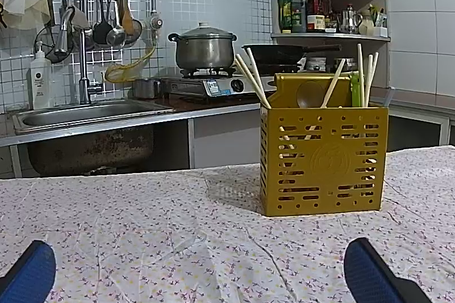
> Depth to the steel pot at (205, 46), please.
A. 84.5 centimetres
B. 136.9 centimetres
B.
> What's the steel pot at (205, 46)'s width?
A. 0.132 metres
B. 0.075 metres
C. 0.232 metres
C.
